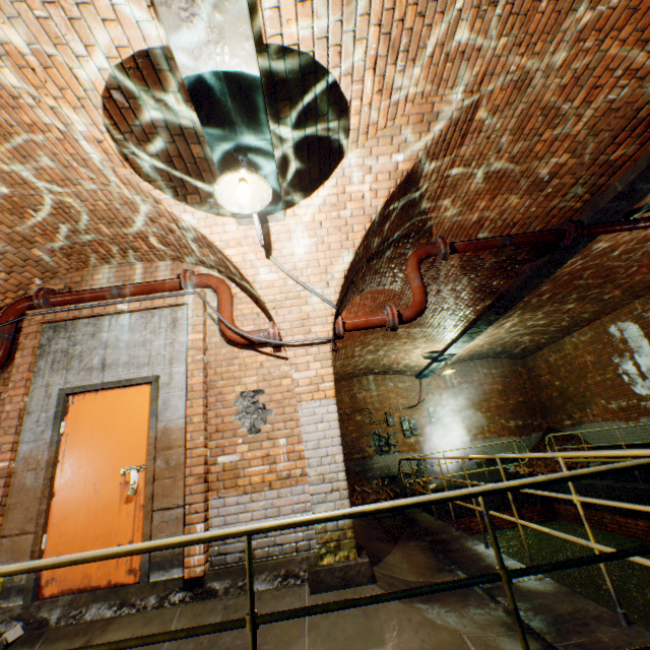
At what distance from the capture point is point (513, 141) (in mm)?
3914

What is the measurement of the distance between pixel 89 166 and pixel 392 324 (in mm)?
3834

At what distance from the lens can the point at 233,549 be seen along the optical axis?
140 inches

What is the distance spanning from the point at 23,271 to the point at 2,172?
168 cm

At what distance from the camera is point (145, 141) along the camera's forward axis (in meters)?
3.08

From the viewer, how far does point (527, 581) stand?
144 inches

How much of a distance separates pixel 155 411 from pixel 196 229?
90.1 inches

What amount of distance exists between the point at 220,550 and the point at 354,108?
15.7 ft

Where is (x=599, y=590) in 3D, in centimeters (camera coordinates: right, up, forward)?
(767, -742, 908)

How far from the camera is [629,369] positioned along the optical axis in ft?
31.8

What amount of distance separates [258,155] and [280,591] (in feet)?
13.9

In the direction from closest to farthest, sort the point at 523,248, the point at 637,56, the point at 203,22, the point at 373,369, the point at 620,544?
the point at 203,22 < the point at 637,56 < the point at 523,248 < the point at 620,544 < the point at 373,369

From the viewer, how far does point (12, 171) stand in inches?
132

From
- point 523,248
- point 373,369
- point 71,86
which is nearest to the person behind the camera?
point 71,86

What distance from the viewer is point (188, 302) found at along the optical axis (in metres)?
4.53

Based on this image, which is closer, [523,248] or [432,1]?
[432,1]

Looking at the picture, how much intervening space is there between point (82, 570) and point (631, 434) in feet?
44.5

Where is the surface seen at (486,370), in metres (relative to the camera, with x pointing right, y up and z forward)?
(7.22, -2.01, 14.48)

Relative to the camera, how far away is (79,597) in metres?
3.32

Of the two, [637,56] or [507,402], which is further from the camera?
[507,402]

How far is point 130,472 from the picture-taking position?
3.79m

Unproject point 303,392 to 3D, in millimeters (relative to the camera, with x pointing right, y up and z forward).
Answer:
(-267, -827, 3979)

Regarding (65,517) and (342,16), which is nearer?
(342,16)
